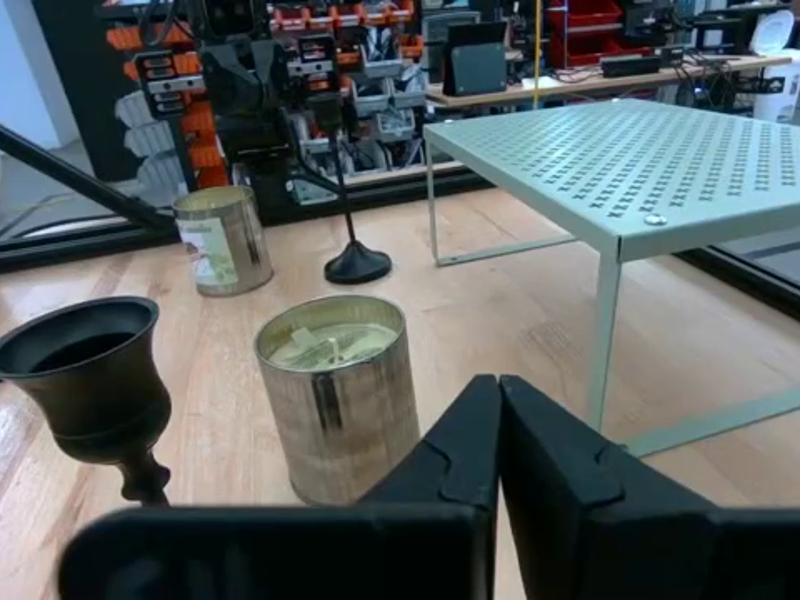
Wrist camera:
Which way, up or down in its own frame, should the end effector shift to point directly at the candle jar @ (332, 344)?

down

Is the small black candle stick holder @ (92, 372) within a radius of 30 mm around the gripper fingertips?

No

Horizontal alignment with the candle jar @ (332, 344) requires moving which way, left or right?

left

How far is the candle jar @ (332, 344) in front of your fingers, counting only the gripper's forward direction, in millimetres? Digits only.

165

